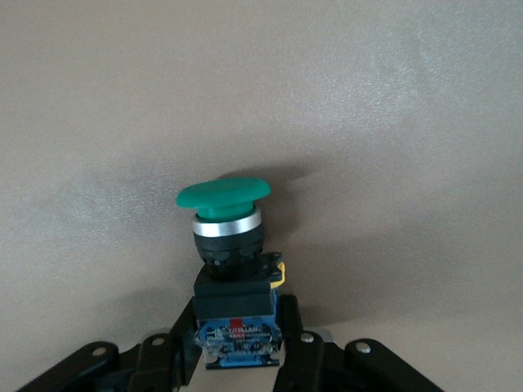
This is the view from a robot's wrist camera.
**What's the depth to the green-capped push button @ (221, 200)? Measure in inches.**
4.7 in.

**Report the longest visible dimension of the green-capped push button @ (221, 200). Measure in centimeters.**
3.6 cm.

